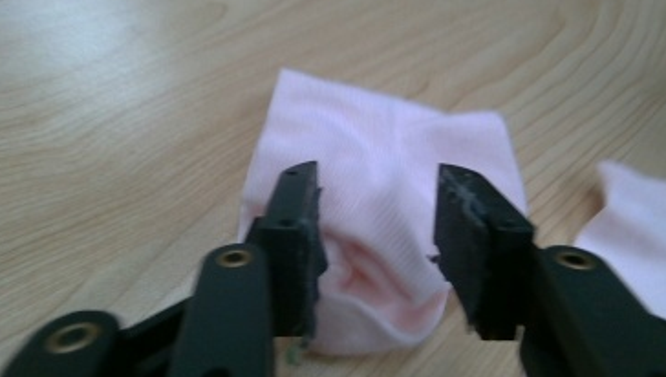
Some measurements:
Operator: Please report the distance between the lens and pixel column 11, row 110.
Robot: It's roughly 138 millimeters from the lens.
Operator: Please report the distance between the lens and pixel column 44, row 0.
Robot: It's roughly 172 millimeters from the lens.
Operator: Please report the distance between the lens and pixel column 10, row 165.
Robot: It's roughly 126 millimeters from the lens.
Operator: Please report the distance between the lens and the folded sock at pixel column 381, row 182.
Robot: It's roughly 105 millimeters from the lens.
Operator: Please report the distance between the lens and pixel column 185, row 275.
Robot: It's roughly 116 millimeters from the lens.
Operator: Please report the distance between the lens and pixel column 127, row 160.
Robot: It's roughly 135 millimeters from the lens.
